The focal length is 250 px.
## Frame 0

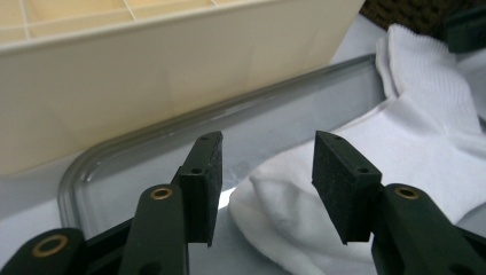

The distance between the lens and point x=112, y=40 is 10.6 centimetres.
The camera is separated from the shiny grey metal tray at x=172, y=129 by 17.0 centimetres.
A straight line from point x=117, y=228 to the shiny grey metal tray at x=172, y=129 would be 10.7 centimetres long.
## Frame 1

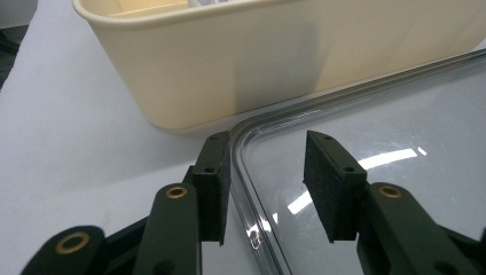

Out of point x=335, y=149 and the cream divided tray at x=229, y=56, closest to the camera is point x=335, y=149.
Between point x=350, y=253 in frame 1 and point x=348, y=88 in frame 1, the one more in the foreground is point x=350, y=253 in frame 1.
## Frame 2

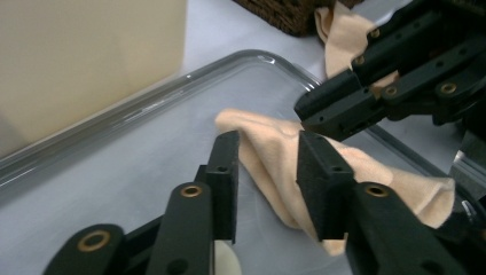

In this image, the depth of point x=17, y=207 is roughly 11.3 centimetres.
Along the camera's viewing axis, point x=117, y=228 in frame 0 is 6.8 centimetres out.
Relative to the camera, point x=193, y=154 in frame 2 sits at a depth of 14.4 centimetres.
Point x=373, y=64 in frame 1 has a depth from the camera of 17.0 centimetres.
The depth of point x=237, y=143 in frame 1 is 15.3 centimetres.
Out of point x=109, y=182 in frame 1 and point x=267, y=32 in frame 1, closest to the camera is point x=267, y=32 in frame 1.
